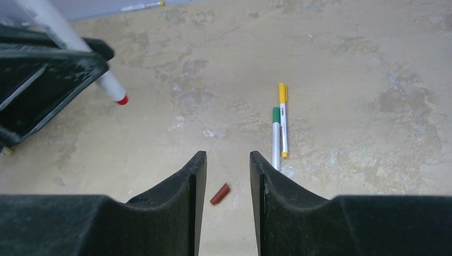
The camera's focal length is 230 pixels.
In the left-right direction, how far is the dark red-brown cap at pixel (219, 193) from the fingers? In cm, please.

1.6 centimetres left

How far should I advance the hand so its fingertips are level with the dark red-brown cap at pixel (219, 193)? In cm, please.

~8.3 centimetres

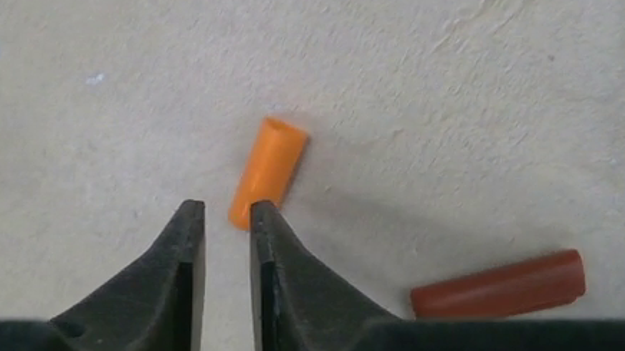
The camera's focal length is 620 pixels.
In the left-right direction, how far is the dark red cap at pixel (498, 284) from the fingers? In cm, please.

6.8 centimetres right

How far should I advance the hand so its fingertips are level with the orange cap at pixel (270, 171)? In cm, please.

~1.9 centimetres

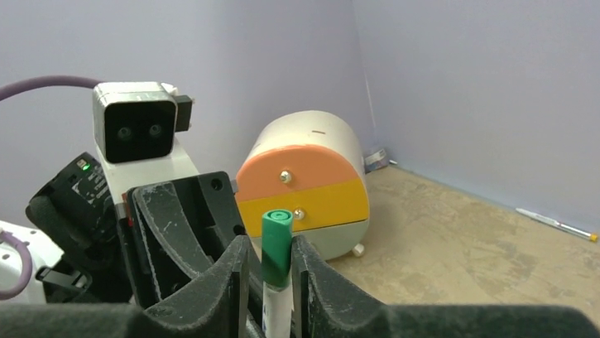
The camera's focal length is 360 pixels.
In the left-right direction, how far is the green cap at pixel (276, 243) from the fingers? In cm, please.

0.2 centimetres right

